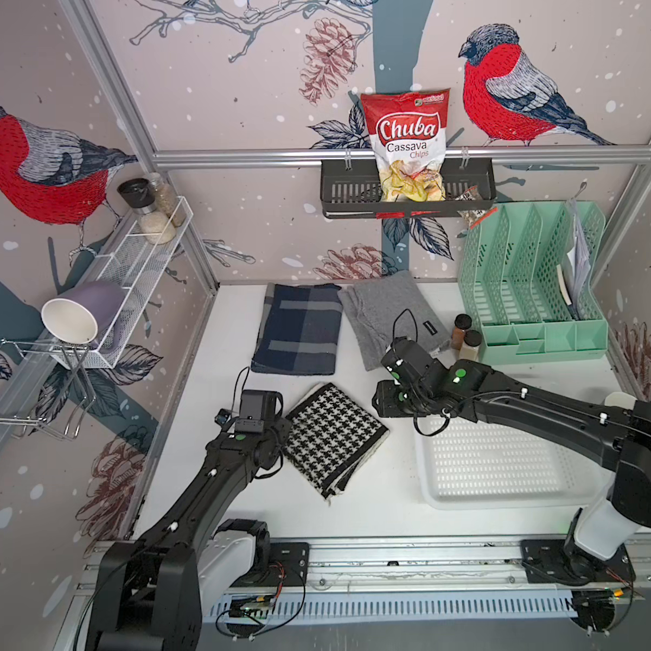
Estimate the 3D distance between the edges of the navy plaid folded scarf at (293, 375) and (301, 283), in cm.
30.3
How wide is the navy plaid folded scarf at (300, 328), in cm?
22.7
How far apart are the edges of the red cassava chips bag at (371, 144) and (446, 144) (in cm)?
16.2
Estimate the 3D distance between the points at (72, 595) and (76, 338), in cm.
49.2
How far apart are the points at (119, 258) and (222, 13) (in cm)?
52.0
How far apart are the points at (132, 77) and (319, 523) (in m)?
1.007
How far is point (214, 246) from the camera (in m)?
1.185
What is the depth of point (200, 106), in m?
0.900
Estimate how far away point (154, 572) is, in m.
0.439
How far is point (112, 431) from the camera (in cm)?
83.9
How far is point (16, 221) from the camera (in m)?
0.630
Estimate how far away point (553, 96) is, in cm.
88.3
